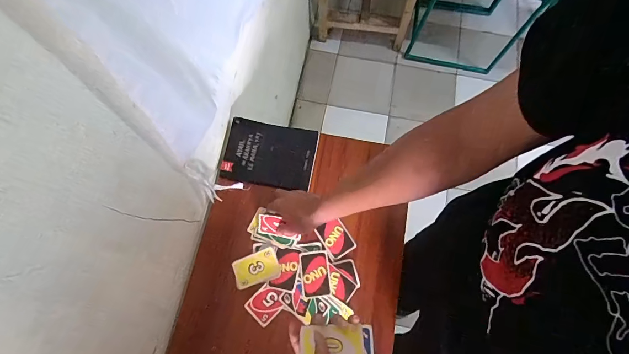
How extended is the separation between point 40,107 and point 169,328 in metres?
0.448

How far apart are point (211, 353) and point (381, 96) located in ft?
4.497

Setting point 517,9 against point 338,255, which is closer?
point 338,255

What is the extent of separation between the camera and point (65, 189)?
0.322 m

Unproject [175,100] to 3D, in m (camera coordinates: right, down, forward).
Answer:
(-0.193, -0.107, 0.471)

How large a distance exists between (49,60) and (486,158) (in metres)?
0.415

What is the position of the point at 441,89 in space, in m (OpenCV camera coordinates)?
(0.646, -0.447, 1.720)

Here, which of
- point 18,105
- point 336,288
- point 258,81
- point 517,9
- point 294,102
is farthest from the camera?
point 517,9

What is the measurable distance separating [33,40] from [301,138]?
1.651 ft

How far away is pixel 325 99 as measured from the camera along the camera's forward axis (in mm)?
1632

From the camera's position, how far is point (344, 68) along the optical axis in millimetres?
1683

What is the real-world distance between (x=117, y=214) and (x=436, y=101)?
1.605 m

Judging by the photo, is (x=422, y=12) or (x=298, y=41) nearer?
(x=298, y=41)

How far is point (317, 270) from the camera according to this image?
652mm

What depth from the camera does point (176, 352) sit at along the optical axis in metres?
0.673

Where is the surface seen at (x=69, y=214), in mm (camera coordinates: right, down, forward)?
(-243, 38, 336)

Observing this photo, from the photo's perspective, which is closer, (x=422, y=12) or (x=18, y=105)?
(x=18, y=105)

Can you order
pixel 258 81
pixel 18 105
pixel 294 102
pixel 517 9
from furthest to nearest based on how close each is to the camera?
pixel 517 9 → pixel 294 102 → pixel 258 81 → pixel 18 105

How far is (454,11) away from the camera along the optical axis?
6.023ft

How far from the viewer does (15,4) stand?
0.245 metres

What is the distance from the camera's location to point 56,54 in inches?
11.36

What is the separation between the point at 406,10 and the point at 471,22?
0.571m

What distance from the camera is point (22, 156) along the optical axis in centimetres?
27.4
